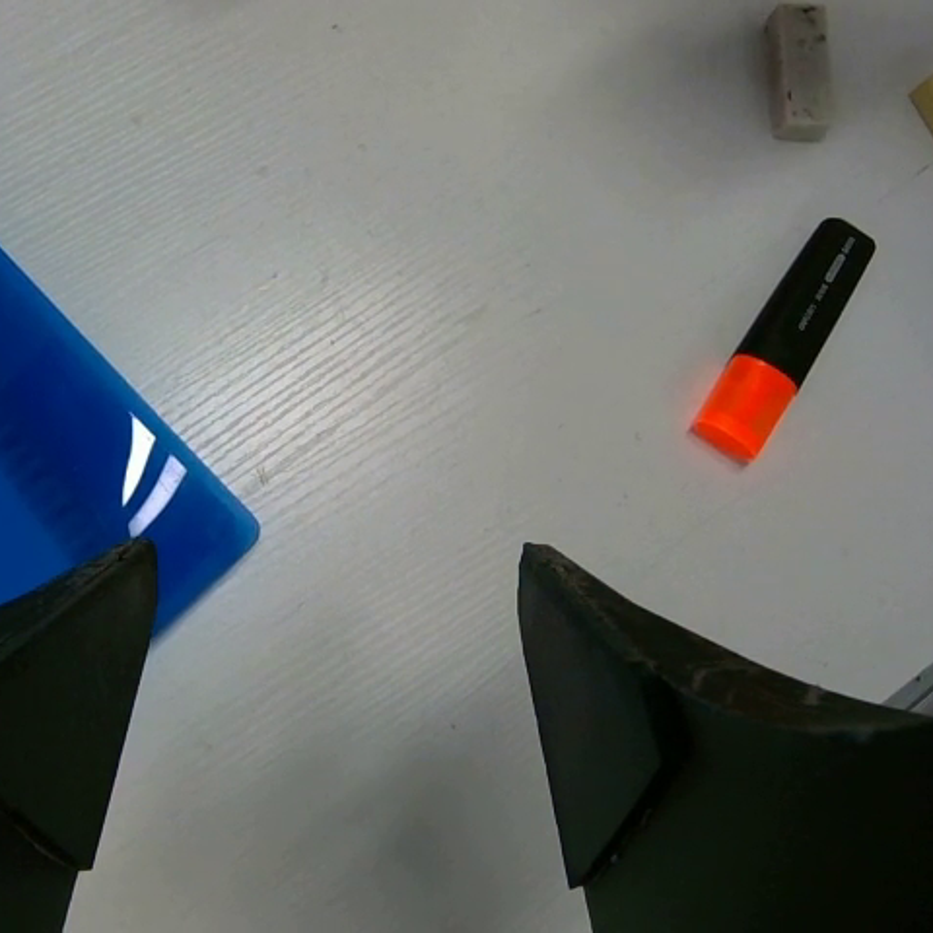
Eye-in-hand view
For my lab report, what is the width of the orange cap? Reply in plain English.
Measured across, the orange cap comes to 2.5cm.
